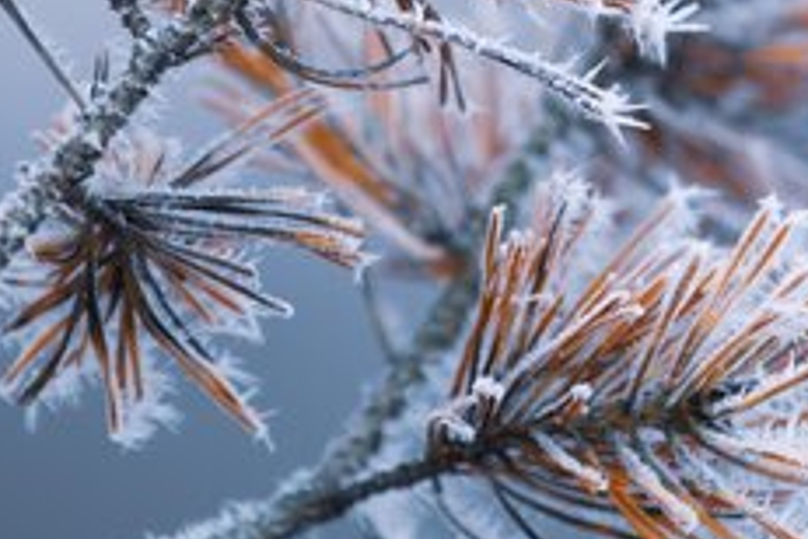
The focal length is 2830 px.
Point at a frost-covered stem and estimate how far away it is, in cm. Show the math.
Location: (438, 313)
Edge pixels: (341, 477), (561, 106)
Size in the image = sqrt((561 - 341)**2 + (477 - 106)**2) = 431 px
Real size ~ 5.0 cm
Depth = focal length * real size / size in the image = 2830 * 5.0 / 431 = 32.8 cm
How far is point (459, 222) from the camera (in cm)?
37.2
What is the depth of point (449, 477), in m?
0.307
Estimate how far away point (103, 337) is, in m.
0.299
